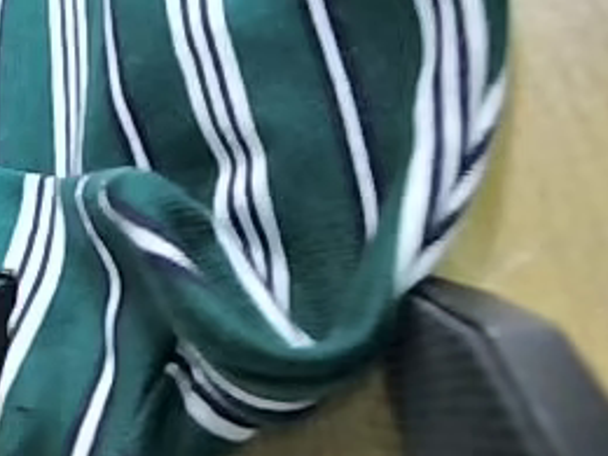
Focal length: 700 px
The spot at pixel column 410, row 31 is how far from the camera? 10.5 cm, roughly.
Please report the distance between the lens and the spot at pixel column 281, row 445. The depth is 10.4 cm.
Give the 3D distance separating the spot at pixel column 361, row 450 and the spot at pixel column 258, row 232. roughly 3.4 cm
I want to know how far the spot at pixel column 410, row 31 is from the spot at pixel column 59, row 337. They're about 7.0 cm apart.
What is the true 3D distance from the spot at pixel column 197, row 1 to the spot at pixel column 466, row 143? Estimated: 5.2 cm.
